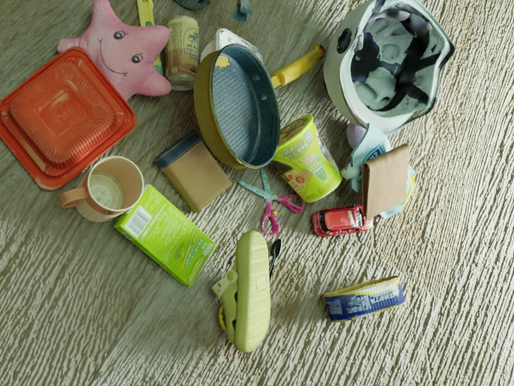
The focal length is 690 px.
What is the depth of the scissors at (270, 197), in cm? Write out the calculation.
Edge pixels: (238, 183), (279, 225)
True size parallel to the image plane ≈ 10.2 cm
Size in the image = √((279 - 238)² + (225 - 183)²) = 59 px
Distance from the camera = focal length · true size / size in the image = 690 · 10.2 / 59 = 119.3 cm
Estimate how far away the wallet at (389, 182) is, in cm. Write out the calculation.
Edge pixels: (408, 144), (366, 219)
True size parallel to the image plane ≈ 14.8 cm
Size in the image = √((408 - 366)² + (219 - 144)²) = 86 px
Distance from the camera = focal length · true size / size in the image = 690 · 14.8 / 86 = 118.7 cm
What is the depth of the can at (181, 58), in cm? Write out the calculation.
Edge pixels: (181, 15), (181, 91)
True size parallel to the image plane ≈ 12.8 cm
Size in the image = 91 - 15 = 76 px
Distance from the camera = focal length · true size / size in the image = 690 · 12.8 / 76 = 116.2 cm
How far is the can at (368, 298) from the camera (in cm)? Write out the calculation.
Edge pixels: (326, 309), (402, 289)
True size parallel to the image plane ≈ 13.4 cm
Size in the image = √((402 - 326)² + (309 - 289)²) = 79 px
Distance from the camera = focal length · true size / size in the image = 690 · 13.4 / 79 = 117.0 cm
